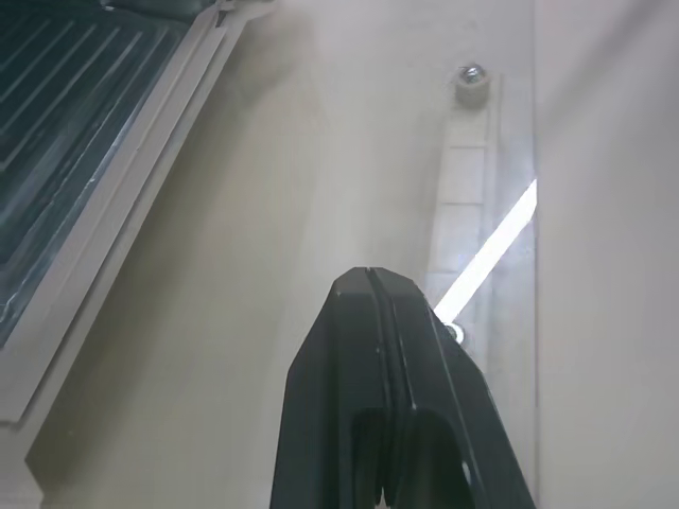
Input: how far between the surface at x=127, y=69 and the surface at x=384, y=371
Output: Approximately 22.1 centimetres.
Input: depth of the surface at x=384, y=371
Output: Approximately 6.2 centimetres.
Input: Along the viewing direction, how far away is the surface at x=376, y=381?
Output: Approximately 6.1 centimetres.
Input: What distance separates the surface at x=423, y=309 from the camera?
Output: Approximately 7.3 centimetres.
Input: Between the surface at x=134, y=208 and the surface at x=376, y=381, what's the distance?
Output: Approximately 13.5 centimetres.
